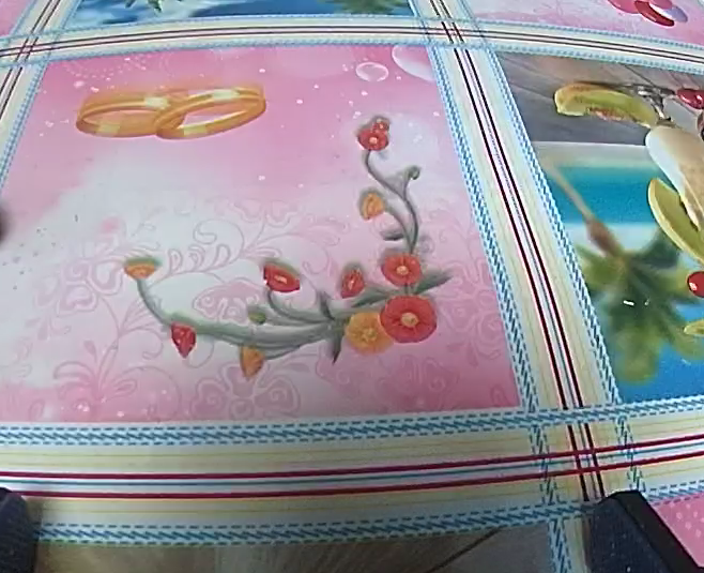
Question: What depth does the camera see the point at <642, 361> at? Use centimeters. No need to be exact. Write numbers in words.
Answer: Fourteen centimetres

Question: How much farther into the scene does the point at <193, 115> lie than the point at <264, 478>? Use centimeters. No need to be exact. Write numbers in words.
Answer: Six centimetres

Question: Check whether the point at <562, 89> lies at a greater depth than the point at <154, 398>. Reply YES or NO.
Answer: YES

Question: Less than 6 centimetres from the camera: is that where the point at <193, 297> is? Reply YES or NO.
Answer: NO

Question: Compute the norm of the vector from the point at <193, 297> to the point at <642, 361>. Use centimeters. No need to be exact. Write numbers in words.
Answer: Ten centimetres

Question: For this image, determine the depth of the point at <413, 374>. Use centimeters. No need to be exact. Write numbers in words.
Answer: Thirteen centimetres

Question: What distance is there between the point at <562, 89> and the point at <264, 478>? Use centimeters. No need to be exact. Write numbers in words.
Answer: Fifteen centimetres

